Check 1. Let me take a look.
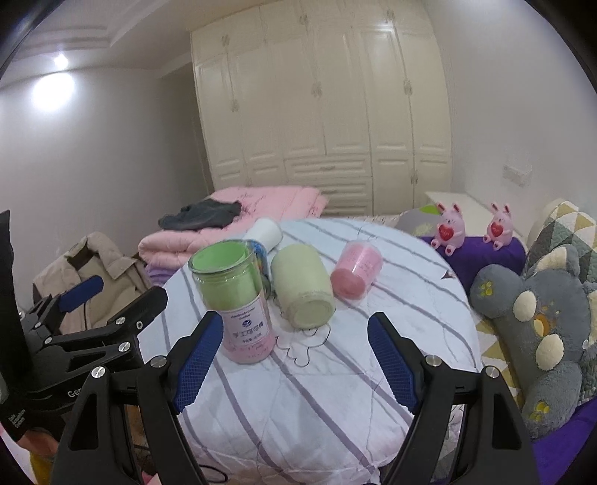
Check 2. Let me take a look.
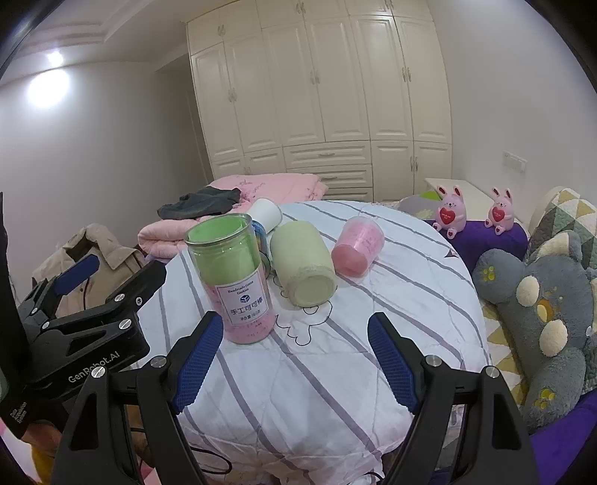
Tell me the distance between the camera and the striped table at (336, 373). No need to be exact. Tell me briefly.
Close to 8 inches.
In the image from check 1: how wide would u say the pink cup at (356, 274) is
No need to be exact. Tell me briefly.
2 inches wide.
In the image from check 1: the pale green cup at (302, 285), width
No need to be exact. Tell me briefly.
Roughly 3 inches.
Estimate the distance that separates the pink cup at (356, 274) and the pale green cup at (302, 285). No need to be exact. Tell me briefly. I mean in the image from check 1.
Around 3 inches, point to point.
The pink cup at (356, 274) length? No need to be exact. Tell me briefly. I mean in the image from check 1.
I'd guess 3 inches.
